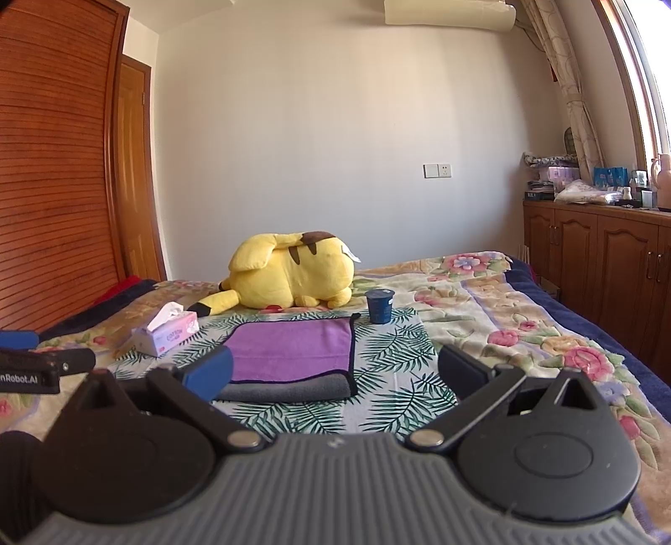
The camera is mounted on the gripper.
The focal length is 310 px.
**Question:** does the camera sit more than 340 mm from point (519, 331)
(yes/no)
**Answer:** yes

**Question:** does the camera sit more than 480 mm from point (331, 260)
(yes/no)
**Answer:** yes

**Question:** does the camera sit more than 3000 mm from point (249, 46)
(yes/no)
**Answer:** no

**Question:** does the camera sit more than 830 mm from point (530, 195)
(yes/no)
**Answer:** yes

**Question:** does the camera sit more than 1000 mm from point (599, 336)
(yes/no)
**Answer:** no

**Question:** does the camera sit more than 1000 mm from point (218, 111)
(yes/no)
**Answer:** yes

